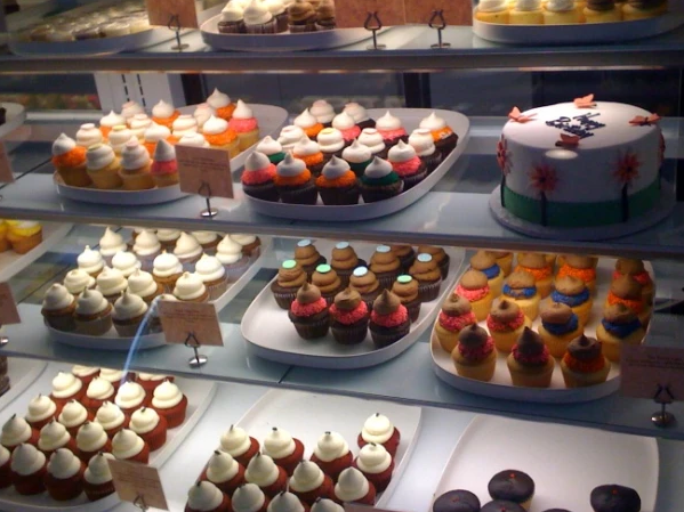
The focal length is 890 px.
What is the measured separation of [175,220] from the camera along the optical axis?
2.35 metres

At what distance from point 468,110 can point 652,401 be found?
5.28 ft

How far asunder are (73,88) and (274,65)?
193 centimetres

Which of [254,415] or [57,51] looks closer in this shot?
[57,51]

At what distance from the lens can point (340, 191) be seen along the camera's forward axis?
227 cm

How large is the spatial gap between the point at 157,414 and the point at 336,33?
56.7 inches

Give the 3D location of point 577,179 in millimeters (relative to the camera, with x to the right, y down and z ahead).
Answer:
(507, -165, 1910)

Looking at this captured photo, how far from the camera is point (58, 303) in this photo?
9.12ft

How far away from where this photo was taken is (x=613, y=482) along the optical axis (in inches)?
97.8

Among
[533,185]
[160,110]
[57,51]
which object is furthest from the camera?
[160,110]

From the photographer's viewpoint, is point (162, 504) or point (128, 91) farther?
point (128, 91)

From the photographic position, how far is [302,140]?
8.27 feet

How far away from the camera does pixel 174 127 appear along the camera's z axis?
108 inches

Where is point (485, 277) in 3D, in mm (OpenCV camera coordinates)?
(409, 62, 2529)

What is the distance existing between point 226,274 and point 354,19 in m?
1.19

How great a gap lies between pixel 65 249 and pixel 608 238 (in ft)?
6.80

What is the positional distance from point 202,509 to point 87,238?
121 centimetres

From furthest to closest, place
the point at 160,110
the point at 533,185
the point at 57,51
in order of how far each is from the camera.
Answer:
the point at 160,110
the point at 57,51
the point at 533,185

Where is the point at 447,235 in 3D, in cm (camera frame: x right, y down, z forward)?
(24, -5, 205)

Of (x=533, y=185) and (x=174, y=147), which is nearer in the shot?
(x=533, y=185)

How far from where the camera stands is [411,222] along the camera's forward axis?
2162mm

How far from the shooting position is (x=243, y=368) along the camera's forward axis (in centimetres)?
251

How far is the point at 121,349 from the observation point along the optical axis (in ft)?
8.87
